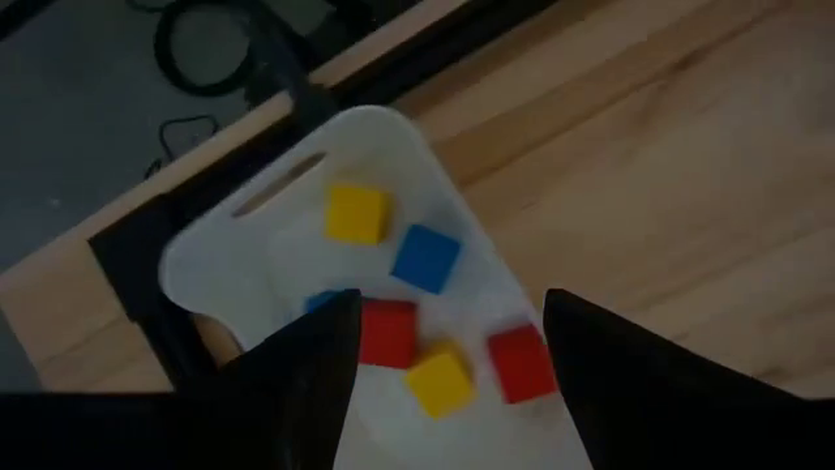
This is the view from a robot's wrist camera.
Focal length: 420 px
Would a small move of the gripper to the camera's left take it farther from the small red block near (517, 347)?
yes

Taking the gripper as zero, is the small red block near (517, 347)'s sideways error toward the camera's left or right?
right

